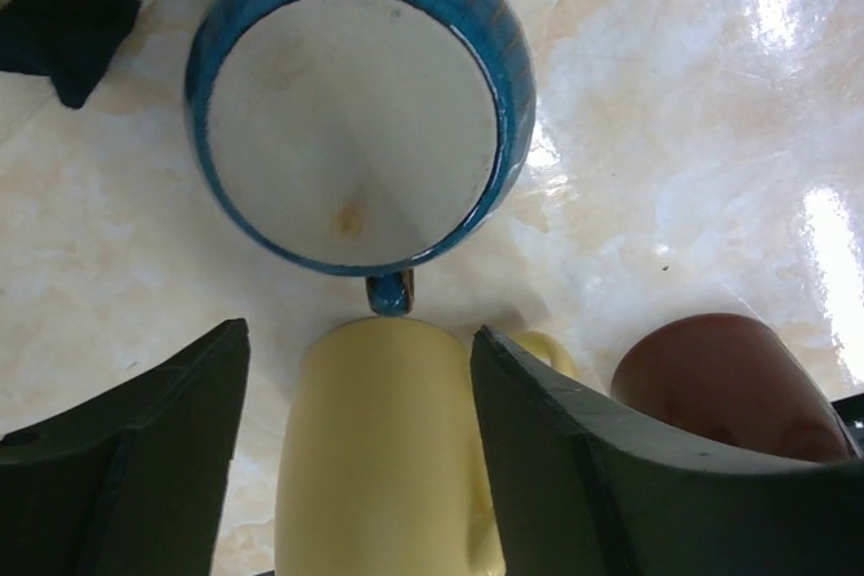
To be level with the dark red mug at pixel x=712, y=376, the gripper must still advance 13mm.
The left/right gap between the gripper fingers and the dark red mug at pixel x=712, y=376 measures 124mm right.
